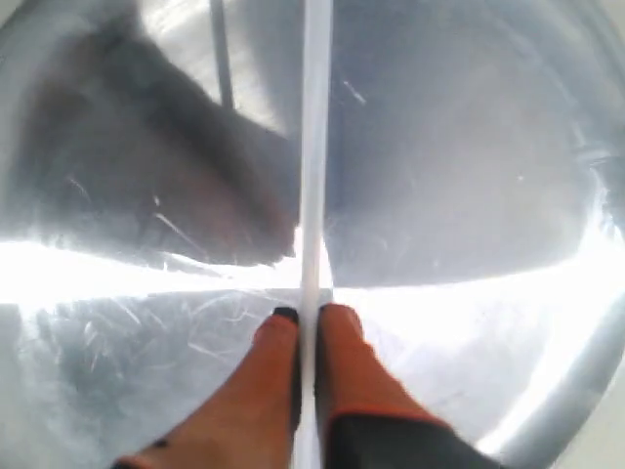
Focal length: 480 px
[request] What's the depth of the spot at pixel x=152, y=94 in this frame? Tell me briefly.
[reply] Approximately 15.6 cm.
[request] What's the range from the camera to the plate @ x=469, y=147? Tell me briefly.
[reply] It's roughly 18.2 cm from the lens.
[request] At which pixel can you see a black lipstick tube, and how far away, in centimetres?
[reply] This image doesn't seem to have a black lipstick tube in it.
